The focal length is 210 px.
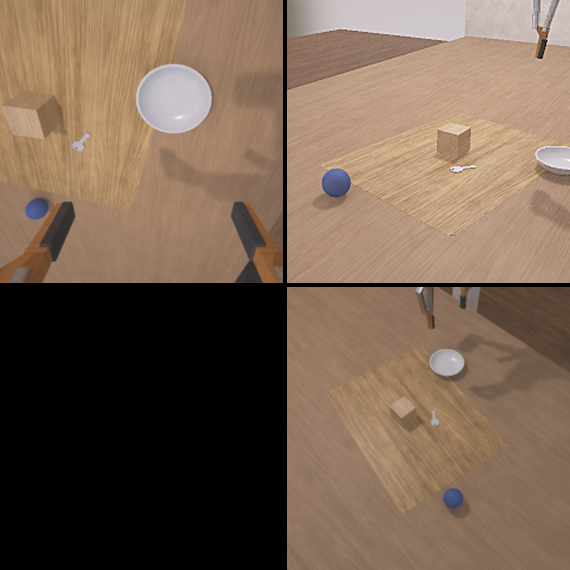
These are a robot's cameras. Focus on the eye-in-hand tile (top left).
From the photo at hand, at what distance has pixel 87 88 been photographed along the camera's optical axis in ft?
0.936

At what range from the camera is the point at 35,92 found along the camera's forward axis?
302mm

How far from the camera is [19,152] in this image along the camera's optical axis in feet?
1.263

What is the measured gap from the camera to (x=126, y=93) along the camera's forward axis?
0.280 m

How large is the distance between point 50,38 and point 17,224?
0.492m

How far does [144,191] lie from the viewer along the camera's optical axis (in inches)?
15.60

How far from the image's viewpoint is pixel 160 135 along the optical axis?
0.311m

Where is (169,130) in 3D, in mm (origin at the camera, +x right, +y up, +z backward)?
(39, 16, -279)

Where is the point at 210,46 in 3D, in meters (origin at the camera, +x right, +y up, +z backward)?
(0.078, 0.106, -0.227)

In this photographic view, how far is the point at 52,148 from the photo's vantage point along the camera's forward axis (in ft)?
1.198

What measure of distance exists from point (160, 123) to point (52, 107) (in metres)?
0.153

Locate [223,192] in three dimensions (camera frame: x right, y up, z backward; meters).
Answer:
(0.148, -0.091, -0.363)

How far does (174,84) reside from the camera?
255 mm

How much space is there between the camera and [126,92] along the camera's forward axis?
27.8 cm
